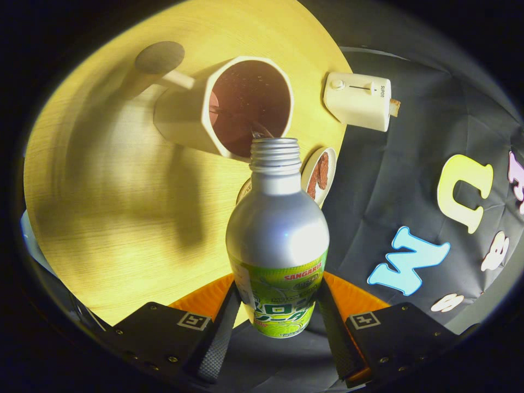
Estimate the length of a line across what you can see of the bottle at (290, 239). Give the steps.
Real size ≈ 5.6 cm
Edges: (227, 227), (327, 246)
Apparent size = √((327 − 227)² + (246 − 227)²) = 102 px
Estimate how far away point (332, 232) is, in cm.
70.1
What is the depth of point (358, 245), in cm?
65.0
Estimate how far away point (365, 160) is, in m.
0.616
